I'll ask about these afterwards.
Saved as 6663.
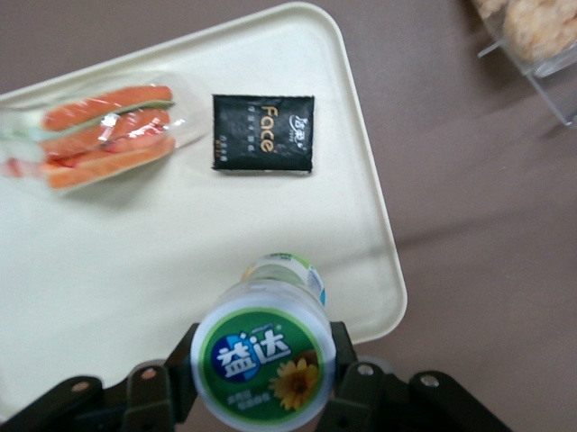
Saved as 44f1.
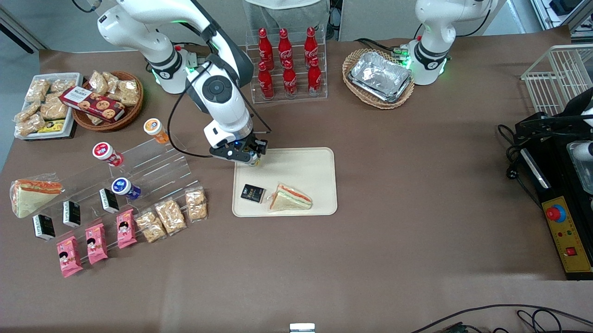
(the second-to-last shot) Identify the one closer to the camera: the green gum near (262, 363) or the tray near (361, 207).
the green gum
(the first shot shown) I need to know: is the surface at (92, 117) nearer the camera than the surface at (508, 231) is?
yes
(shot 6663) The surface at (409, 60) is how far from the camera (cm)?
approximately 26.4 centimetres
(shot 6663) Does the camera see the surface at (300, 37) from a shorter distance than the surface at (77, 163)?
no
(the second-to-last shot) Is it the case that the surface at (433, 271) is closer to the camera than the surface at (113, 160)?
no
